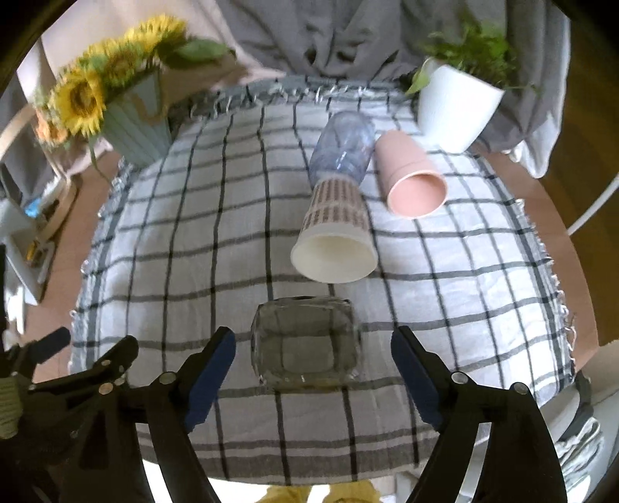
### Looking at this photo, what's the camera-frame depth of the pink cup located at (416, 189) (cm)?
Roughly 26.0 centimetres from the viewpoint.

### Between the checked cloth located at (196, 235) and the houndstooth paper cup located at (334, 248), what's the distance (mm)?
~174 millimetres

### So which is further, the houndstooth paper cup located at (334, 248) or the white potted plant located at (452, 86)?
That would be the white potted plant.

